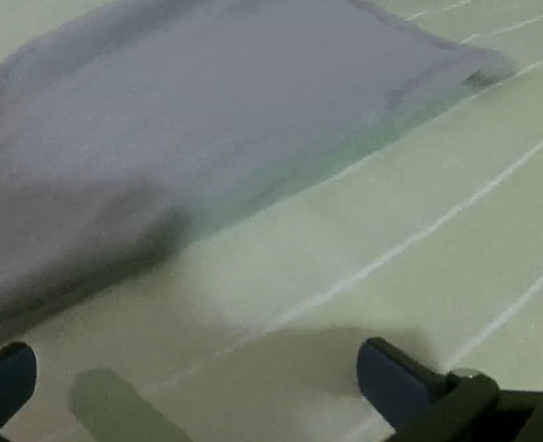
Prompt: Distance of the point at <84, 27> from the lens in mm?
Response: 288 millimeters

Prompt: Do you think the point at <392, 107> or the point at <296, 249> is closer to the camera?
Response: the point at <296, 249>

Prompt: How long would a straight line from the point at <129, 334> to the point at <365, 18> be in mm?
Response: 246 millimeters

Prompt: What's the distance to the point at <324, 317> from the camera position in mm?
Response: 157 millimeters

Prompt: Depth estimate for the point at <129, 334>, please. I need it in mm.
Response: 157 millimeters

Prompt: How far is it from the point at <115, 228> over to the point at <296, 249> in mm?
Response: 72 millimeters

